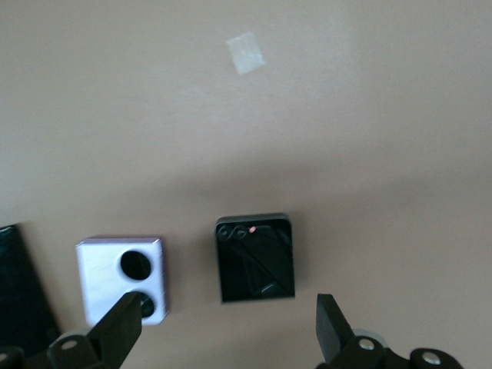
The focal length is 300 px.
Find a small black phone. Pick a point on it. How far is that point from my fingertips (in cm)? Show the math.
Where the fingertips would meet: at (229, 300), depth ≈ 16.4 cm
Small black phone: at (255, 257), depth ≈ 26.9 cm
Forward = object depth - fingertip depth = 26.9 - 16.4 = 10.5 cm
Right of the fingertips ≈ 1.7 cm
Down from the fingertips ≈ 0.1 cm
Distance = √(forward² + right² + down²) = √(10.5² + 1.7² + 0.1²) = 10.6 cm
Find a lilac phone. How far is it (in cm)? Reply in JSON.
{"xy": [122, 277], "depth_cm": 27.8}
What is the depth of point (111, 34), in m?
0.251
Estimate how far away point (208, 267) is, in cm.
29.3
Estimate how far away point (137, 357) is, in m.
0.310
